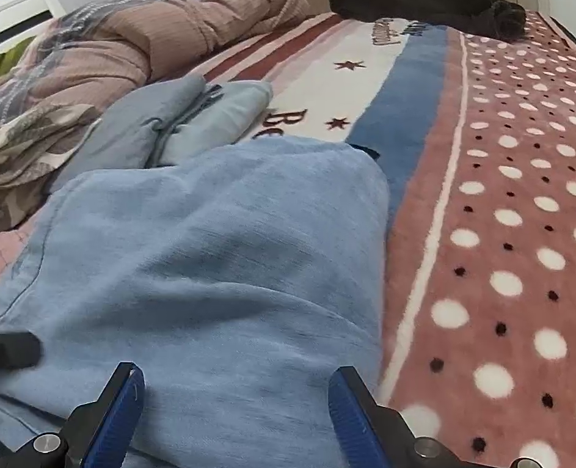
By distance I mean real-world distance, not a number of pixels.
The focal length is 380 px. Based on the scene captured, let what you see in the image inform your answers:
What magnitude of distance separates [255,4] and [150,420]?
40.49 inches

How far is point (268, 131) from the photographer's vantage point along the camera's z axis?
1.329ft

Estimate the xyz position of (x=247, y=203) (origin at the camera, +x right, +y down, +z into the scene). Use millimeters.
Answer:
(-17, -13, 158)

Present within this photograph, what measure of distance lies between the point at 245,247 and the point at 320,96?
14.17 inches

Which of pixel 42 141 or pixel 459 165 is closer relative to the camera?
pixel 459 165

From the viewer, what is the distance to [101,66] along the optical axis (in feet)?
2.40

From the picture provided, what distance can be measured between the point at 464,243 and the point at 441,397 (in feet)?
0.33

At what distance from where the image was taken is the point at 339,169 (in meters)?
0.18

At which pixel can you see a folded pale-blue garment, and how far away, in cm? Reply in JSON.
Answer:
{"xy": [220, 121], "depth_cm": 38.9}

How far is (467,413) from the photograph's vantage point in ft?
0.44

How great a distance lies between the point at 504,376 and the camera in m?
0.14

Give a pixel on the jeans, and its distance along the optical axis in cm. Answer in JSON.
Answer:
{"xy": [216, 275], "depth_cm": 14.8}

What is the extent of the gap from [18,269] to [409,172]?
0.29 metres

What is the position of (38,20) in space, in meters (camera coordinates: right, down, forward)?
(-1.108, -1.068, 1.286)

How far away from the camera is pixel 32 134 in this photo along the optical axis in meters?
0.41

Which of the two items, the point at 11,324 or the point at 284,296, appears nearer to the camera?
the point at 284,296

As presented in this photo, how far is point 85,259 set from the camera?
0.577 ft

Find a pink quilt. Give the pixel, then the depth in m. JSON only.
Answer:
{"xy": [131, 37], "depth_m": 0.764}

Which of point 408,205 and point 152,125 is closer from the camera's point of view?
point 408,205

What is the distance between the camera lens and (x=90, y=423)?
73 mm
